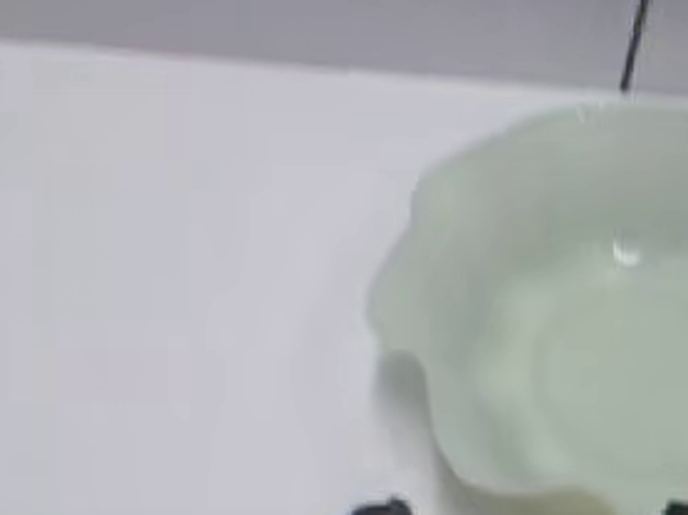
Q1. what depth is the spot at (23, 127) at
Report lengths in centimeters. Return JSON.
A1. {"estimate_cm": 53.3}

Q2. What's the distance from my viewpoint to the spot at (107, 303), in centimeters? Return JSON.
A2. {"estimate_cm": 47.0}

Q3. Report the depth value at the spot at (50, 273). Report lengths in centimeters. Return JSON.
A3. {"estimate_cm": 48.0}

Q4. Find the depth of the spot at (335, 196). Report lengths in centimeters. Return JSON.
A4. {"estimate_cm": 50.5}

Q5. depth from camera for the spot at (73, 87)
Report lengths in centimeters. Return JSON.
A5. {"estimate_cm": 55.0}

